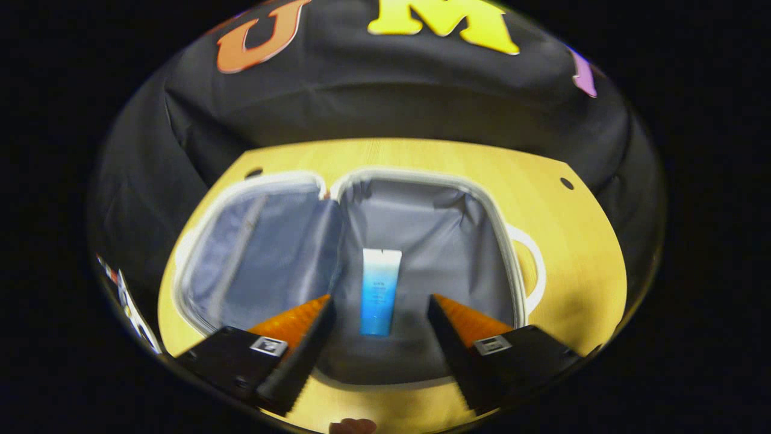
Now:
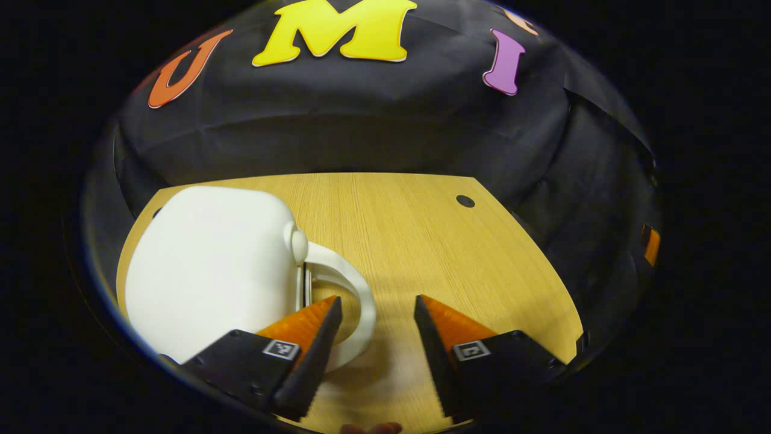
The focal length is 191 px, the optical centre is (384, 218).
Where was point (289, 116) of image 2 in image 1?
[421, 83]
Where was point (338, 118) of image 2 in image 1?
[469, 93]
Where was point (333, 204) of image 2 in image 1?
[469, 173]
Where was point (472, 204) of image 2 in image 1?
[572, 187]
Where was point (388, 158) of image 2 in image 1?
[506, 137]
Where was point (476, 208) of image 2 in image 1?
[575, 191]
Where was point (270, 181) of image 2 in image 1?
[393, 145]
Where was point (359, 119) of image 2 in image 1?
[487, 97]
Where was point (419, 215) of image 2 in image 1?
[538, 193]
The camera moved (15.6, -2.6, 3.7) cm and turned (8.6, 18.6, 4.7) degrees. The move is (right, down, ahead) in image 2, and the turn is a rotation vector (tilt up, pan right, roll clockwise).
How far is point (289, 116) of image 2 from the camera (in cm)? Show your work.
In image 1: (421, 83)
Lens distortion: too large to triangulate
Estimated depth ≈ 33.2 cm
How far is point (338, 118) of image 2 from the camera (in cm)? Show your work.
In image 1: (469, 93)
Lens distortion: too large to triangulate
Estimated depth ≈ 37.1 cm
